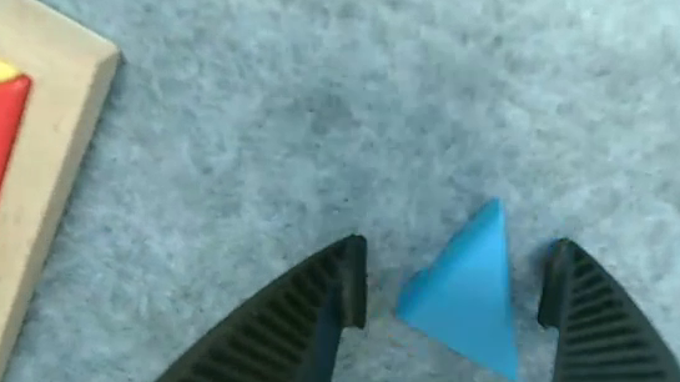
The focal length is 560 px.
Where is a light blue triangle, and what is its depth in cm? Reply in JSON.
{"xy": [456, 300], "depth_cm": 11.3}
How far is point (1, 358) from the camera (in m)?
0.137
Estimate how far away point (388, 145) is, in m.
0.110
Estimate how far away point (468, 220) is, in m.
0.116
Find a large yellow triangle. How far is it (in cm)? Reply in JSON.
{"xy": [1, 71], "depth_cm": 9.8}
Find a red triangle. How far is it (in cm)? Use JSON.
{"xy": [6, 96], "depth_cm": 10.0}
